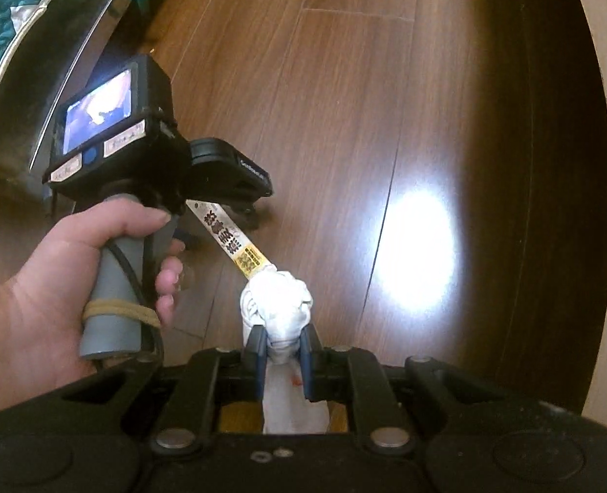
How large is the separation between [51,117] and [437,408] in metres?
0.44

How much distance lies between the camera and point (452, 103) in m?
0.36

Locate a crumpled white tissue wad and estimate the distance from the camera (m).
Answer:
(277,301), 0.148 m

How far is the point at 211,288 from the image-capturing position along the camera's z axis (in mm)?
375

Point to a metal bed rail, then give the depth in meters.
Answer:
[72, 37], 0.310 meters

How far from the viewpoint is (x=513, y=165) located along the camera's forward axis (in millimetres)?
336

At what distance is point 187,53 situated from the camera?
0.43m

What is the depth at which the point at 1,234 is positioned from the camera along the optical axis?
1.490ft

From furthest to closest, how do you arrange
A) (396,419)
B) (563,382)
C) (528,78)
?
(528,78), (563,382), (396,419)

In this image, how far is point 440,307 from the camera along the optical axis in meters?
0.33

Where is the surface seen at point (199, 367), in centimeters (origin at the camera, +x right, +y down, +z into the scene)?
(-2.5, 3.0, 8.4)

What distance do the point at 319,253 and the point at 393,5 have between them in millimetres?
337

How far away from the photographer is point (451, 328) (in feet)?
1.07

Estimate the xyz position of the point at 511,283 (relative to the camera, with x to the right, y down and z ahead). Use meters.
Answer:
(0.209, 0.036, 0.322)

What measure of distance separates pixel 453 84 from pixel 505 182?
0.412 ft

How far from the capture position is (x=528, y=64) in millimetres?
345

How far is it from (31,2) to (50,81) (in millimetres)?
103

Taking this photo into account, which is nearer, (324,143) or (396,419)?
(396,419)

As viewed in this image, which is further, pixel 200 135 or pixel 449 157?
pixel 200 135

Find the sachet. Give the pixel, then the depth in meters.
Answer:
[239,243], 0.374 meters
